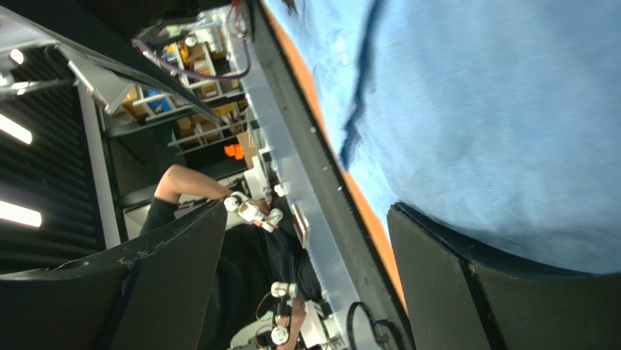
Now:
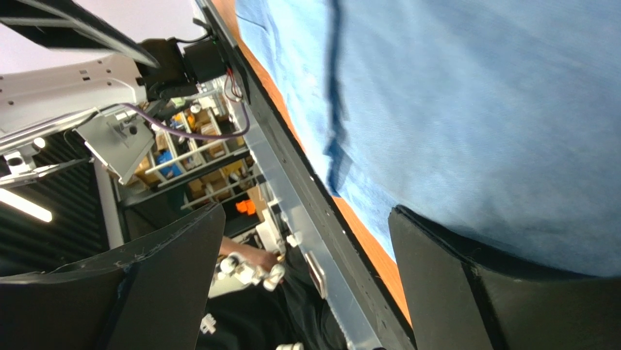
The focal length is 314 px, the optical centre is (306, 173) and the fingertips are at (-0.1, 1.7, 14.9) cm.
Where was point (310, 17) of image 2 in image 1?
out of view
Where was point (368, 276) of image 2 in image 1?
[358, 235]
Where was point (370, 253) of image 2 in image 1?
[365, 213]
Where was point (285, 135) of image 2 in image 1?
[290, 80]
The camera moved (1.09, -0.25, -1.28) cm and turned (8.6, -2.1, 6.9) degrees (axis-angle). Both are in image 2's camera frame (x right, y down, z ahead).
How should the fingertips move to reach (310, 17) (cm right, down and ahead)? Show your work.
Match in image 1: out of view, so can't triangulate
Depth by eye ≈ 15.0 cm
Right of the camera = (x - centre x) · depth / focal length = (310 - 306) · 15.0 / 314 = 0.2 cm
Down from the camera = (y - centre y) · depth / focal length = (17 - 173) · 15.0 / 314 = -7.5 cm
Offset = (right, down, depth) - fingertips = (0.2, -7.5, 15.0) - (-0.1, 1.7, 14.9) = (0.3, -9.2, 0.1) cm
Between the fingers? no
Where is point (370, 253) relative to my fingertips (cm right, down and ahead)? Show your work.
Match in image 1: (365, 213)
Lens distortion: small
Without the rotation = (365, 213) rotated by (-8.6, 2.1, -6.9) degrees = (386, 254)
Shift in x = 386 - 370 = 16 px
Pixels from centre = 386 - 306 = 80 px
Depth = (focal length · move right - pixels from centre · move ahead) / shift = (314 · 1.09 - 80 · (-1.28)) / 16 = (342.26 - (-102.4)) / 16 = 444.66 / 16 = 27.8 cm
Right of the camera = (x - centre x) · depth / focal length = (370 - 306) · 27.8 / 314 = 5.7 cm
Down from the camera = (y - centre y) · depth / focal length = (253 - 173) · 27.8 / 314 = 7.1 cm
Offset = (right, down, depth) - fingertips = (5.7, 7.1, 27.8) - (-0.1, 1.7, 14.9) = (5.8, 5.4, 12.9) cm
Between the fingers? no
